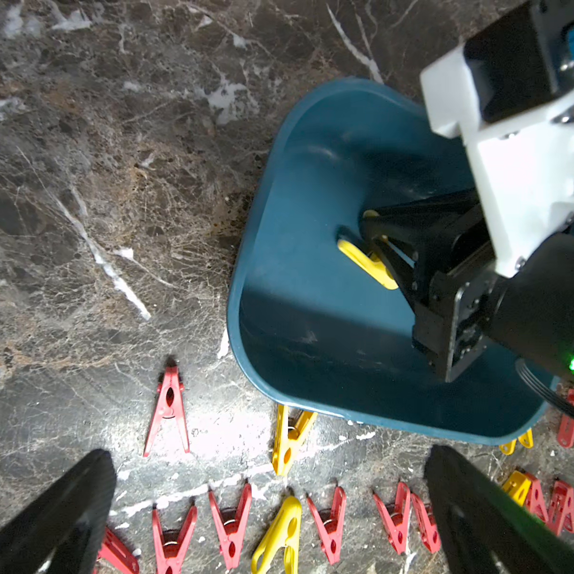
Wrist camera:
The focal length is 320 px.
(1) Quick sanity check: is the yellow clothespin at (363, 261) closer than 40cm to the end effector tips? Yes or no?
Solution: yes
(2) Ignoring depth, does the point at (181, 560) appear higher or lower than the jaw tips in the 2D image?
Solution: lower
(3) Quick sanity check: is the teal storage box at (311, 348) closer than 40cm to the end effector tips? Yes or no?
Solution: yes
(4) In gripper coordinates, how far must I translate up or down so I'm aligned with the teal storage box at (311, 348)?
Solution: down by 6.5cm
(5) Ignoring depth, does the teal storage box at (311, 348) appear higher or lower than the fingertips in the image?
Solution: higher
